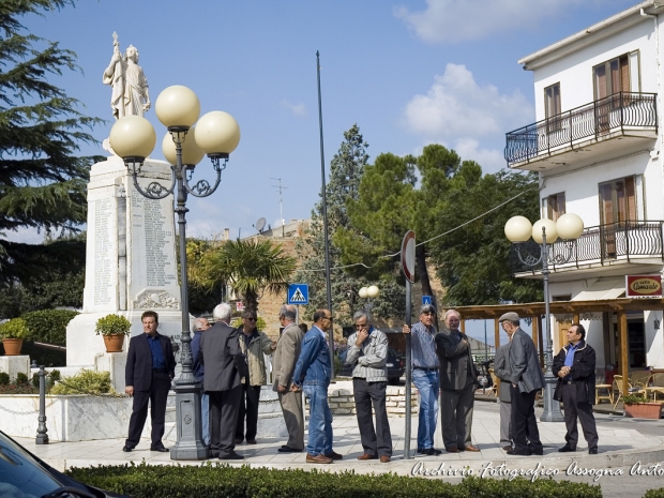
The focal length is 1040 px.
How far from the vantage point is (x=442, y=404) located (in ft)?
43.7

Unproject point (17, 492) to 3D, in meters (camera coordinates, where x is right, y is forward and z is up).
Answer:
(-1.15, 3.80, -0.89)

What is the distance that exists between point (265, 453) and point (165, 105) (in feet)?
15.2

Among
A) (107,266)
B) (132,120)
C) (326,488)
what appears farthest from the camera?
(107,266)

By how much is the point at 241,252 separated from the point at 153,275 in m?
17.5

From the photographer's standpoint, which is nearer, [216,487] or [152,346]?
[216,487]

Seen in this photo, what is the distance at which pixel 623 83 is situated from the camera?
3203cm

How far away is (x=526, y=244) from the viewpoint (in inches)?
1430

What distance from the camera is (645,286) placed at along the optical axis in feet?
99.0

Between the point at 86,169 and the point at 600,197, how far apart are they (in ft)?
53.0

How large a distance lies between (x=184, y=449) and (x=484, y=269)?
3220cm

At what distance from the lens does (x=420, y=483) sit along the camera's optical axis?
7.84m

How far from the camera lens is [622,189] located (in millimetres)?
32594

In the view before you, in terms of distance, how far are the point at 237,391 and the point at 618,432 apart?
650 centimetres

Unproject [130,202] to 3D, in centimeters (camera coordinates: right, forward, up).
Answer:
(-376, 1931, 86)

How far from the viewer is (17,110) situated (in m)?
27.4

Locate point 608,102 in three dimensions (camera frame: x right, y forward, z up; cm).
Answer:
(853, 3195, 452)

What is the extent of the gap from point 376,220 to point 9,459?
52691mm

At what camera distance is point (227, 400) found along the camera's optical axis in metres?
12.7

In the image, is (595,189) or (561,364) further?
(595,189)

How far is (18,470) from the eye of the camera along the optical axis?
3.97 m

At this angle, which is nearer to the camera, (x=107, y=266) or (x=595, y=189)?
(x=107, y=266)

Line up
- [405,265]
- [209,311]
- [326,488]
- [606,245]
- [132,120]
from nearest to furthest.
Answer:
[326,488] < [405,265] < [132,120] < [606,245] < [209,311]
